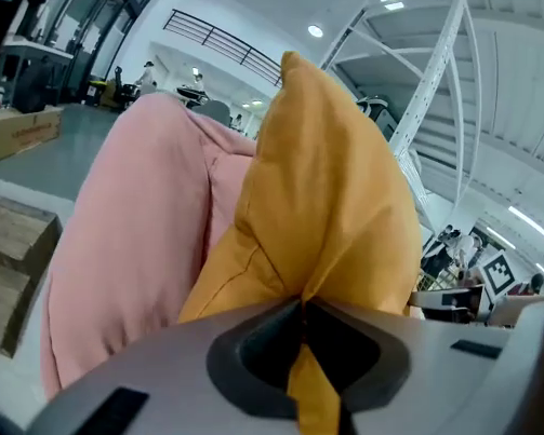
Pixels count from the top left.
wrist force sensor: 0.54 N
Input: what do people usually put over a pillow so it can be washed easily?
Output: A pillowcase
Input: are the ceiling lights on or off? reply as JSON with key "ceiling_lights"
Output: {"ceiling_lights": "on"}
Input: distance from camera to the spot at pixel (346,190)? A rough figure will do.
Output: The spot at pixel (346,190) sits about 10 cm away.
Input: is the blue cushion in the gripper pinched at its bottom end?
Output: The cushion in the gripper is yellow-orange, not blue, and it is pinched at its bottom end.
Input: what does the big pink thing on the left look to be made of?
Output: Soft fabric
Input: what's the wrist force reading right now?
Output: The wrist force sensor reads 0.54 N.
